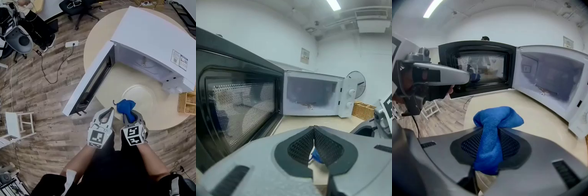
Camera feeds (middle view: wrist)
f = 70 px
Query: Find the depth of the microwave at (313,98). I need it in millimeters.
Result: 546 mm or so.
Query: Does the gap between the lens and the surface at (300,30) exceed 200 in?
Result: nope
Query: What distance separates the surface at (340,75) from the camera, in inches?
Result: Looks like 76.0 in.
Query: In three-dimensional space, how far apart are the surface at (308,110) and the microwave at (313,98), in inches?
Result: They're about 7.2 in apart.
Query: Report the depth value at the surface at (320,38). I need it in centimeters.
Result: It's roughly 221.2 cm from the lens.
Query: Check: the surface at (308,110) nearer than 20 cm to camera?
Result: nope
